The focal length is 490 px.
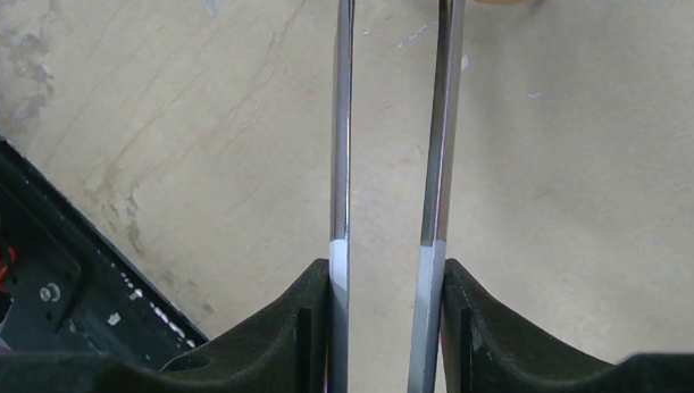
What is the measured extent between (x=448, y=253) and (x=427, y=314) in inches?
4.51

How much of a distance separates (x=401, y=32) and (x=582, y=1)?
0.275 feet

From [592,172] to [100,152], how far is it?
0.305 m

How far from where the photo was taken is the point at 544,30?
0.215 meters

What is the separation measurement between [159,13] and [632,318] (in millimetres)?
310

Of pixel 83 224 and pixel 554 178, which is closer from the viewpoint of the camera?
pixel 554 178

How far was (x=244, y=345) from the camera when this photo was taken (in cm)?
8.3

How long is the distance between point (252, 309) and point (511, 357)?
0.251m

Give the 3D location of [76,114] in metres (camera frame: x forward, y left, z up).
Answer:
(0.349, 0.182, 0.055)

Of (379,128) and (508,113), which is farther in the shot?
(379,128)

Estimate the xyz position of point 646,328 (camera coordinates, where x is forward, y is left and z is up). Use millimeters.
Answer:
(210, -137, -61)

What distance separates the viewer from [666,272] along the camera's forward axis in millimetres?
204

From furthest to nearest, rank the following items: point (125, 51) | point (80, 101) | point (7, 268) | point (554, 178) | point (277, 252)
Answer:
point (7, 268)
point (80, 101)
point (125, 51)
point (277, 252)
point (554, 178)

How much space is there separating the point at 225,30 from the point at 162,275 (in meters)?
0.162

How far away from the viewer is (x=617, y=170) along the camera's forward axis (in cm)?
20.8

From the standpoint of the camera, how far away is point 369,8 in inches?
9.85

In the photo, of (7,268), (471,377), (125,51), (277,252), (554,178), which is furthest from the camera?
(7,268)

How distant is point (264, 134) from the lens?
0.939 feet

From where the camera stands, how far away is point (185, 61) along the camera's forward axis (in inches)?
11.96

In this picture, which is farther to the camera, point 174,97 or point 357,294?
point 174,97

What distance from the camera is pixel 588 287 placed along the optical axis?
21.9 centimetres

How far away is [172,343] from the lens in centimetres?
33.4

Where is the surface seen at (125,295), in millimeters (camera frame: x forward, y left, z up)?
(347, 151, -68)
